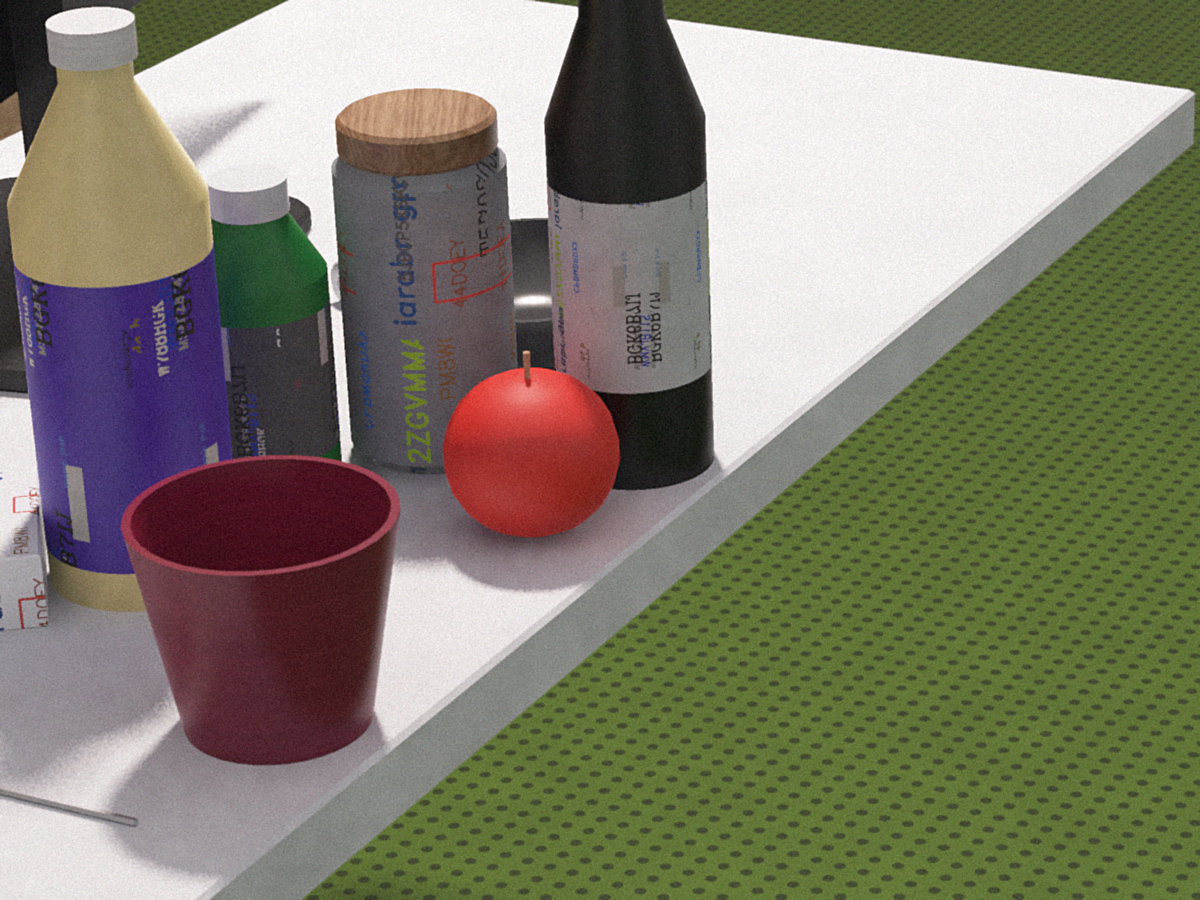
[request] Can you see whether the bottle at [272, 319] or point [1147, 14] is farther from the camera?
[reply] Point [1147, 14], by depth.
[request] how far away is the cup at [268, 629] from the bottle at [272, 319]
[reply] 0.21 meters or so.
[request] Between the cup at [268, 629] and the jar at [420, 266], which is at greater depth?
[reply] The farther one is the jar.
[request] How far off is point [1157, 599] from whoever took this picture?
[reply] The depth is 2.59 meters.
